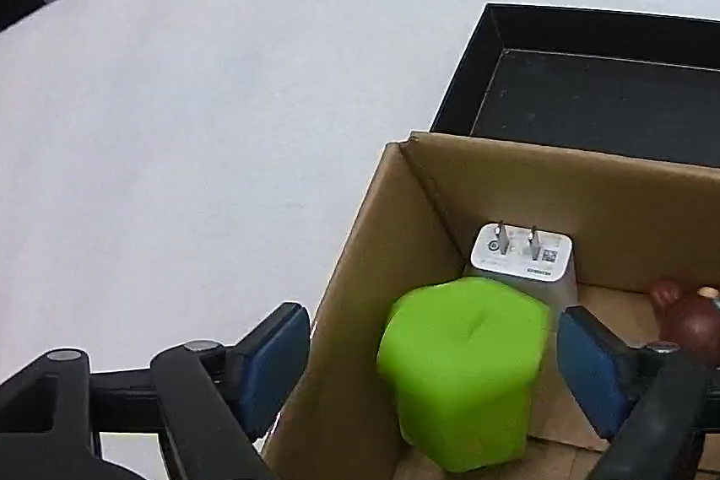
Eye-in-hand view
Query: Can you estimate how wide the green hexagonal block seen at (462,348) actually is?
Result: Probably around 5.0 cm.
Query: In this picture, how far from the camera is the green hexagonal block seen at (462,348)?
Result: The green hexagonal block seen at (462,348) sits about 19.2 cm away.
